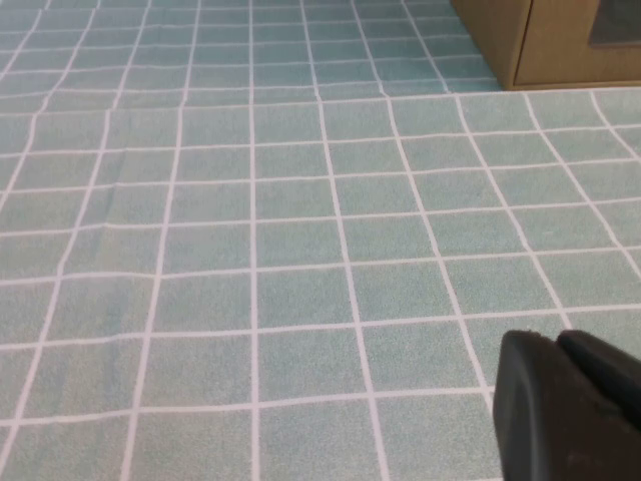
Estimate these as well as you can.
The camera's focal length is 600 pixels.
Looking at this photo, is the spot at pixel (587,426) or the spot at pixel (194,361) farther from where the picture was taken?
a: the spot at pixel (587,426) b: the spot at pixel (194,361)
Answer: b
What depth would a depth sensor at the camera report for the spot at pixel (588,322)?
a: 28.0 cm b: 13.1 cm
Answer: a
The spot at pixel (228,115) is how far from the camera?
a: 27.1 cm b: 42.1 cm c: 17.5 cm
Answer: b
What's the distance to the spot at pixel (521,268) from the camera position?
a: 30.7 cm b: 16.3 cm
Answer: a
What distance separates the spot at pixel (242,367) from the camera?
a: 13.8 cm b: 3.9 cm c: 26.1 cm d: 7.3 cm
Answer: c
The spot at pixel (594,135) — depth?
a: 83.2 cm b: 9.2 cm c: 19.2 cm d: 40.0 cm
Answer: d
